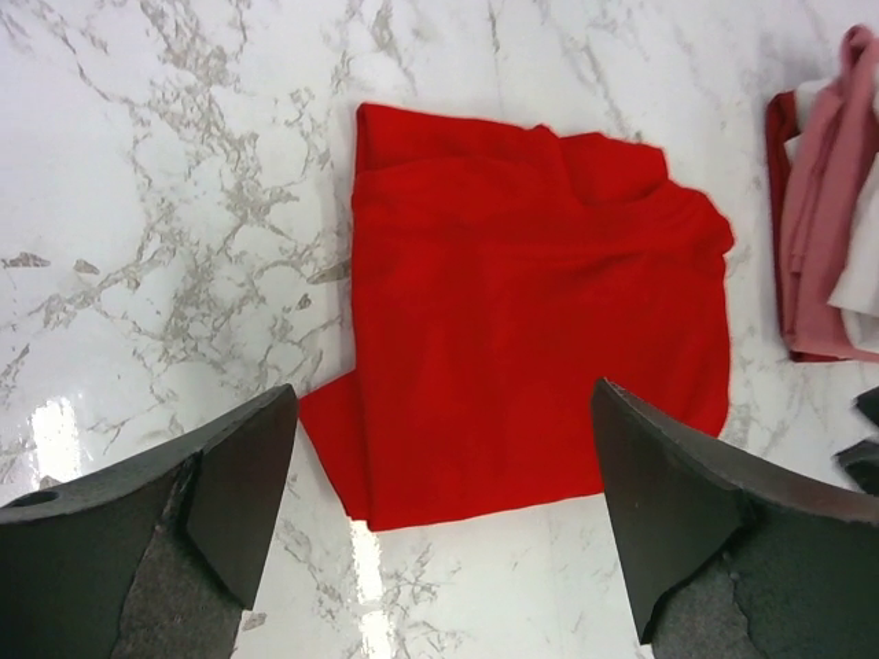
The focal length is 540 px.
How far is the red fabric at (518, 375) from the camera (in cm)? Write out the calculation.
Physical size ≈ 21.9 cm
Endpoints: (501, 509), (550, 131)
Size in the image = √((550 − 501)² + (509 − 131)²) = 381 px
Depth = focal length × physical size ÷ size in the image = 540 × 21.9 ÷ 381 = 31.0 cm
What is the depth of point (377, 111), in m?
0.28
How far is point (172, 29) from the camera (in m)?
0.24
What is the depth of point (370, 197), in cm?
26.3
